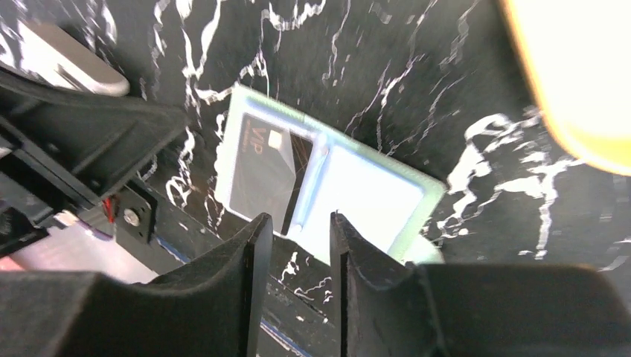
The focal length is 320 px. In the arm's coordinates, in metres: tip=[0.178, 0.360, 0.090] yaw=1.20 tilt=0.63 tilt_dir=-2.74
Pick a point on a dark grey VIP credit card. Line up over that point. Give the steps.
Dark grey VIP credit card: at (274, 152)
Where the gripper would land: (353, 166)
Error right in the picture ≈ -0.057 m
Error up in the picture ≈ 0.003 m
Picture right, in the arm's axes = (cos(yaw), sin(yaw)) = (cos(1.20), sin(1.20)) = (0.362, 0.932)
Picture up, in the arm's axes = (-sin(yaw), cos(yaw)) = (-0.932, 0.362)
Move = error right × picture right + error up × picture up = -0.057 × (0.362, 0.932) + 0.003 × (-0.932, 0.362) = (-0.023, -0.052) m
New position = tip + move = (0.178, 0.360) + (-0.023, -0.052) = (0.155, 0.308) m
Length of the move = √((-0.023)² + (-0.052)²) = 0.057 m
Lined up to begin with (within 0.02 m)? 0.057 ≥ 0.02, so no
